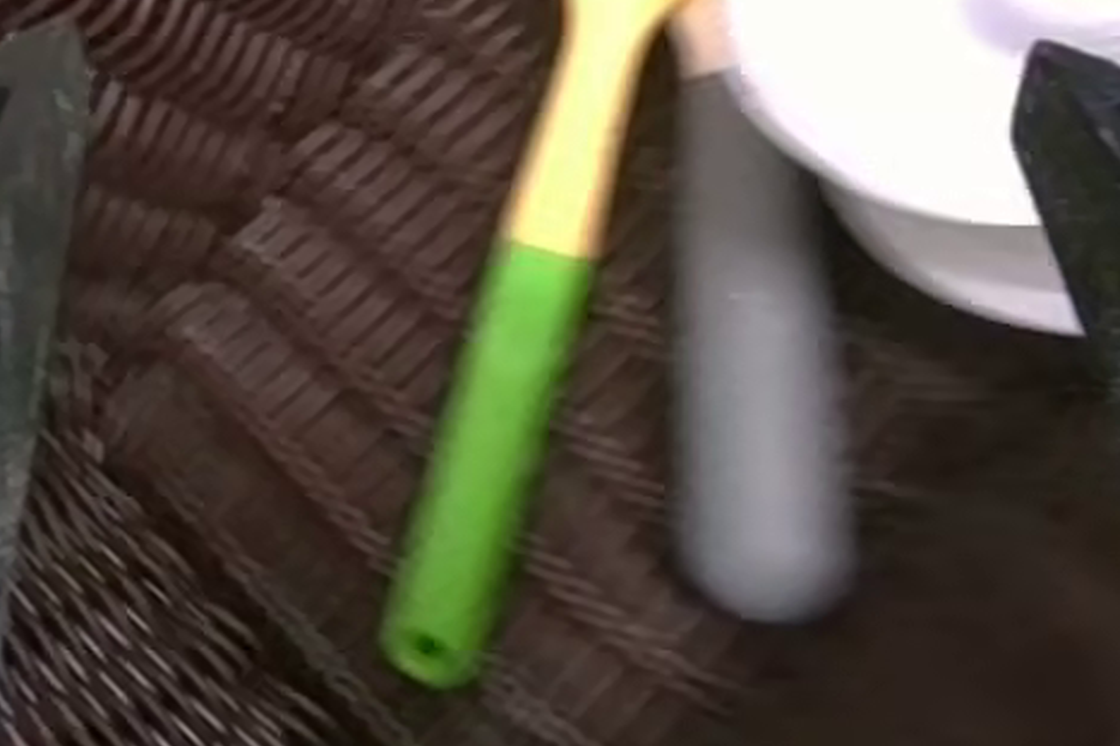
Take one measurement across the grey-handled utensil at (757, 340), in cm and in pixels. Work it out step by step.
Physical span ≈ 2.6 cm
Edge pixels: (672, 342), (839, 340)
Span in pixels = √((839 - 672)² + (342 - 340)²) = 167 px
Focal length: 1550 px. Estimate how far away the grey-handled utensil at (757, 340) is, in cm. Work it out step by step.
Distance from the camera = focal length × physical span / span in pixels = 1550 × 2.6 / 167 = 24.1 cm
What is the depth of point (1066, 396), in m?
0.23
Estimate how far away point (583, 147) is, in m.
0.26
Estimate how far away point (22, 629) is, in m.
0.25
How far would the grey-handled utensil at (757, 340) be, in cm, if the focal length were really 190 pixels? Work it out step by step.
Distance from the camera = focal length × physical span / span in pixels = 190 × 2.6 / 167 = 3.0 cm
